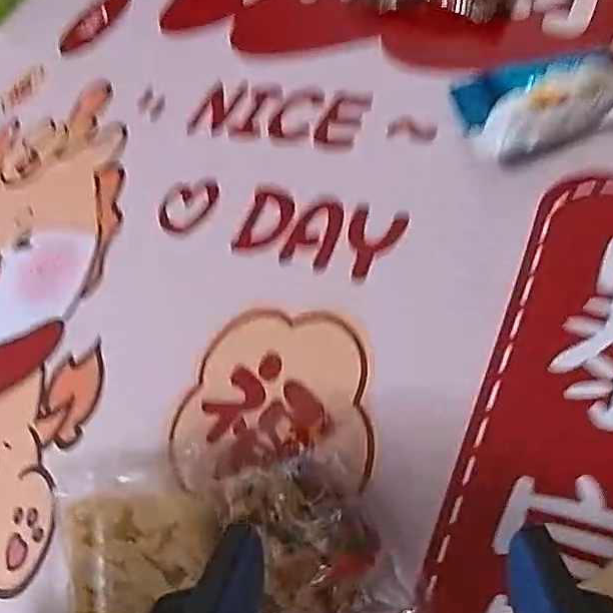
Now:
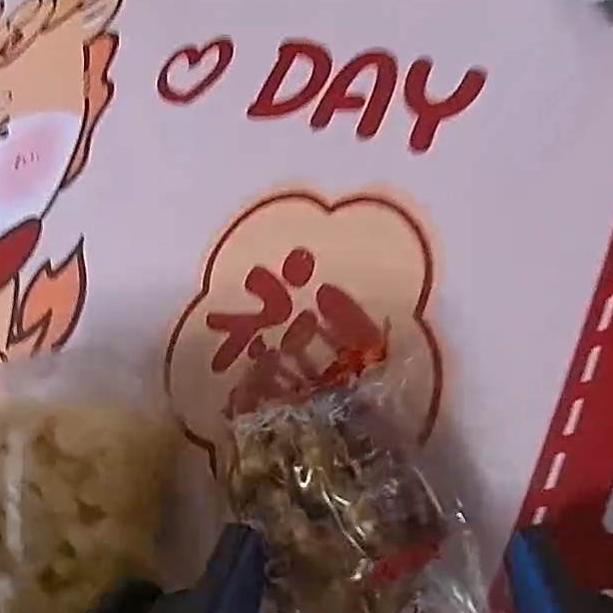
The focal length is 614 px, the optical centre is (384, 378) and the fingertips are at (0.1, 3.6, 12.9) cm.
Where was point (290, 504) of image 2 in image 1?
[267, 534]
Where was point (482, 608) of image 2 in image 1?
[408, 608]
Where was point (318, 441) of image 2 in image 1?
[282, 490]
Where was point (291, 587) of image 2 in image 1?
[272, 591]
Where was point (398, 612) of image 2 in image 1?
[345, 608]
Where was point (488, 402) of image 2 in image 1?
[408, 460]
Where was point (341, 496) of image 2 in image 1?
[301, 525]
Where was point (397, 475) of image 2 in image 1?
[339, 507]
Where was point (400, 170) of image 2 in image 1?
[344, 295]
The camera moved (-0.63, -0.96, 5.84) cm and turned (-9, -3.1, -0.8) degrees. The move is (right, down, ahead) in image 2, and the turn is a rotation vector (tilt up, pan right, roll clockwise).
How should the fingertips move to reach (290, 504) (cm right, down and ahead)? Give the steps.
Match in image 1: (267, 534)
Lens distortion: small
With the camera's turn undone = (267, 534) rotated by (9, 3.1, 0.8) degrees = (302, 432)
Disparity in y = 432 − 504 = -72 px
Pixels from centre = 432 − 378 = 54 px
Depth = (focal length × move down − pixels from centre × move ahead) / disparity = (614 × (-0.96) − 54 × 5.84) / (-72) = (-589.44 − 315.36) / (-72) = -904.8 / (-72) = 12.6 cm
Right of the camera = (x − centre x) × depth / focal length = (290 − 384) × 12.6 / 614 = -1.9 cm
Down from the camera = (y − centre y) × depth / focal length = (504 − 378) × 12.6 / 614 = 2.6 cm
From the fingertips = (right, down, depth) − fingertips = (-1.9, 2.6, 12.6) − (0.1, 3.6, 12.9) = (-2.0, -1.0, -0.3) cm
Would the fingertips close on that exact spot? maybe
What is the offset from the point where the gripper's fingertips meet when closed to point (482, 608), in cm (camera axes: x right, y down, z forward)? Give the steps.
Match in image 1: (408, 608)
Lens distortion: significant, but it mostly cancels in the depth
With the camera's turn undone = (408, 608) rotated by (9, 3.1, 0.8) degrees = (437, 504)
Disparity in y = 504 − 608 = -104 px
Pixels from centre = 504 − 378 = 126 px
Depth = (focal length × move down − pixels from centre × move ahead) / disparity = (614 × (-0.96) − 126 × 5.84) / (-104) = (-589.44 − 735.84) / (-104) = -1325.28 / (-104) = 12.7 cm
Right of the camera ≈ 2.2 cm
Down from the camera ≈ 5.1 cm
From the fingertips = (right, down, depth) − fingertips = (2.2, 5.1, 12.7) − (0.1, 3.6, 12.9) = (2.1, 1.5, -0.2) cm
Would the fingertips close on that exact spot? maybe
